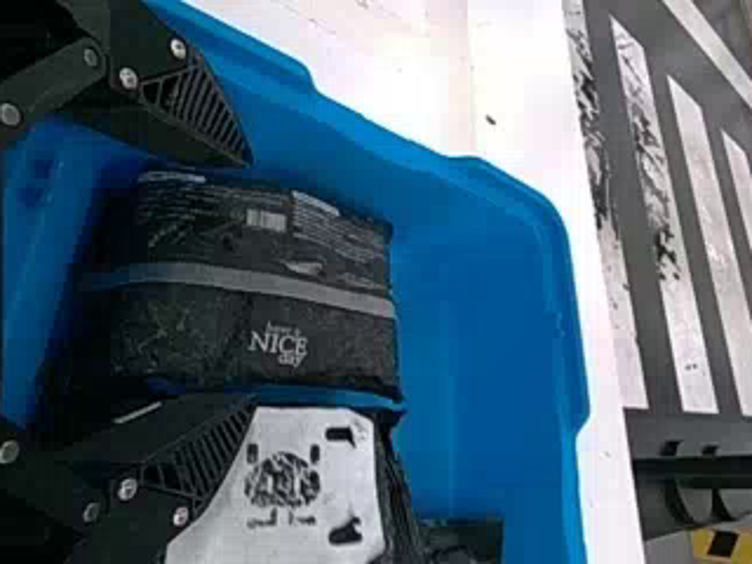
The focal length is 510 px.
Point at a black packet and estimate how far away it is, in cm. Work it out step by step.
Pixel: (236, 290)
Endpoints: (81, 275), (391, 289)
Size in the image = sqrt((391 - 81)**2 + (289 - 275)**2) = 310 px
Real size ~ 11.7 cm
Distance from the camera = focal length * real size / size in the image = 510 * 11.7 / 310 = 19.2 cm
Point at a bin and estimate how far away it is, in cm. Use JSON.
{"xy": [492, 348], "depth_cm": 27.8}
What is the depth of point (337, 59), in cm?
30.6
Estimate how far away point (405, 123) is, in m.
0.333
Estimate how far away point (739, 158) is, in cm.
403.2
